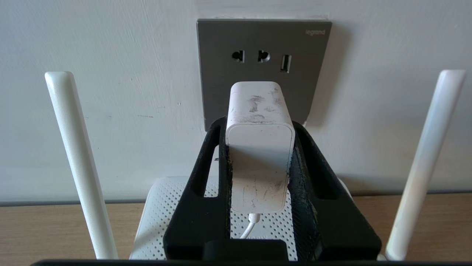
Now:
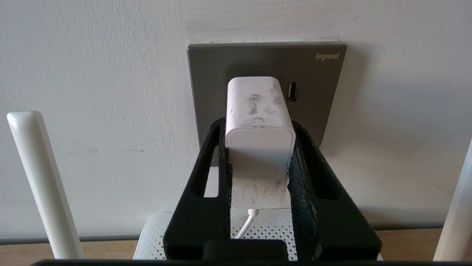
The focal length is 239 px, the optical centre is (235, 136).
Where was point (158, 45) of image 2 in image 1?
[170, 19]
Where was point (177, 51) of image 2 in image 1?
[187, 24]
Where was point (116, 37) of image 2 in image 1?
[134, 10]
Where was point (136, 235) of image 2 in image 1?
[142, 199]
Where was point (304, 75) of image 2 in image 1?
[296, 48]
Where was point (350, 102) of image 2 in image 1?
[335, 76]
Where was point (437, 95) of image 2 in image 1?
[409, 71]
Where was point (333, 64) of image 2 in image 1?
[320, 39]
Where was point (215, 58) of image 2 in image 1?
[220, 31]
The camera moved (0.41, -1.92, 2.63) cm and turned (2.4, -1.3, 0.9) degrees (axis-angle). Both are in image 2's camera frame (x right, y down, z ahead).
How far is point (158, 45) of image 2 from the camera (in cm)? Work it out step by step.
Same point in image 1: (170, 19)
Lens distortion: small
With the camera's turn undone = (170, 19) rotated by (-2.4, 1.3, -0.9) degrees = (175, 33)
Shift in x = 175 - 158 = 17 px
Pixels from centre = 175 - 235 = -60 px
Depth = (focal length * move right - pixels from centre * move ahead) / shift = (239 * 0.41 - (-60) * 2.63) / 17 = (97.99 - (-157.8)) / 17 = 255.79 / 17 = 15.0 cm
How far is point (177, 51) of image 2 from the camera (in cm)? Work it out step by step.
Same point in image 1: (187, 24)
Lens distortion: small
With the camera's turn undone = (187, 24) rotated by (-2.4, 1.3, -0.9) degrees = (192, 37)
Shift in x = 192 - 177 = 15 px
Pixels from centre = 192 - 235 = -43 px
Depth = (focal length * move right - pixels from centre * move ahead) / shift = (239 * 0.41 - (-43) * 2.63) / 15 = (97.99 - (-113.09)) / 15 = 211.08 / 15 = 14.1 cm
